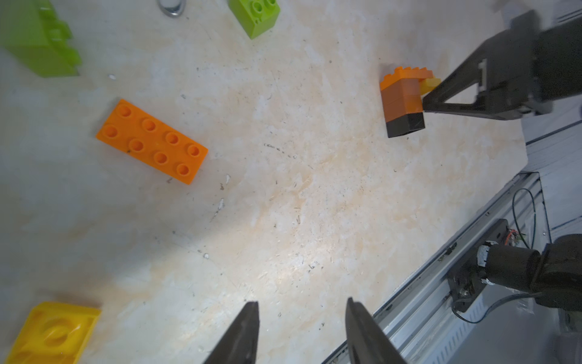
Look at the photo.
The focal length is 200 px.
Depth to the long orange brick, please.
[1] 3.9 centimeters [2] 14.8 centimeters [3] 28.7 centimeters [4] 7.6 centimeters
[2]
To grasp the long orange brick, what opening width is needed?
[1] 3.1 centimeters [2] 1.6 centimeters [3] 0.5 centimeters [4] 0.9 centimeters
[1]
